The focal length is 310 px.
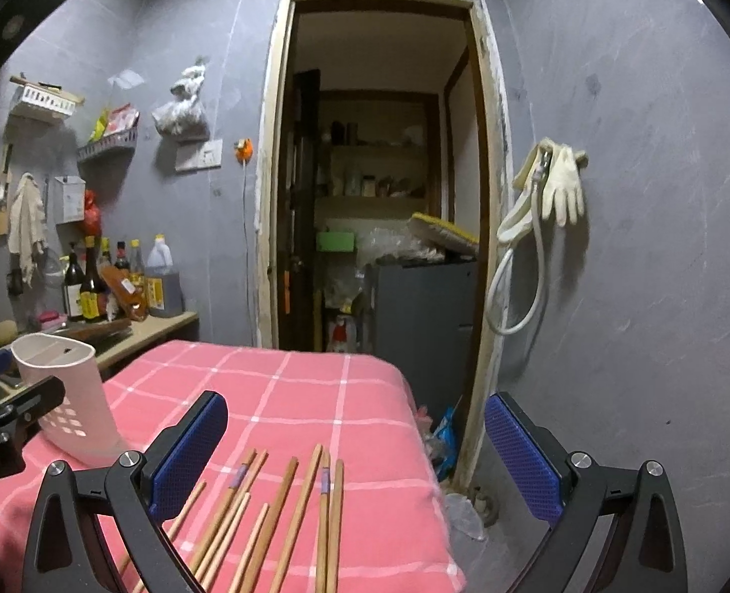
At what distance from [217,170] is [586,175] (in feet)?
3.40

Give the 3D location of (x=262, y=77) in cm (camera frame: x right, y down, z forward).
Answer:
(-32.0, -71.0, 76.7)

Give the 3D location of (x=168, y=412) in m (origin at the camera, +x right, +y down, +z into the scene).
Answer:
(-0.260, 0.154, 0.326)

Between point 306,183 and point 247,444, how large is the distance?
59.86 inches

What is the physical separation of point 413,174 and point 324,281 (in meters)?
1.01

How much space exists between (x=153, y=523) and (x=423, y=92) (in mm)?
2470

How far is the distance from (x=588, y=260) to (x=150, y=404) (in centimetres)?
91.2

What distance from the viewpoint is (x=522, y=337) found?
889 millimetres

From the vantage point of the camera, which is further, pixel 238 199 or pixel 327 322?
pixel 327 322

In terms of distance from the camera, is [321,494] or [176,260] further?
[176,260]

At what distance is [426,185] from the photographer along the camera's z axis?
2066 millimetres

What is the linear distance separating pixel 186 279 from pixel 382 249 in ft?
2.74

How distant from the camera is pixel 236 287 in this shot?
88.7cm

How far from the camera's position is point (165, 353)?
506 mm

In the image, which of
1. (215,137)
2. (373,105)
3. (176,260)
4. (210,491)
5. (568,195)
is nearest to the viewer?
(210,491)

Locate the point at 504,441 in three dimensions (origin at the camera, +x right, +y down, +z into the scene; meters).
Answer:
(0.048, 0.049, 0.089)

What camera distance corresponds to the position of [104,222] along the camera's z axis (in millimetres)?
825

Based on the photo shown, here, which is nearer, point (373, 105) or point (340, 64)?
point (340, 64)

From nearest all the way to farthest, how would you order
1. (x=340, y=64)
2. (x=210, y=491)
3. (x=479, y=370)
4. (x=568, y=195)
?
1. (x=210, y=491)
2. (x=568, y=195)
3. (x=479, y=370)
4. (x=340, y=64)

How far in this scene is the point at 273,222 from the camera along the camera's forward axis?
34.96 inches

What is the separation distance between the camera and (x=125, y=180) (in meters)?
0.80

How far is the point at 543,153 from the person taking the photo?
65.3cm

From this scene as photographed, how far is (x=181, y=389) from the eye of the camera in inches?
15.23
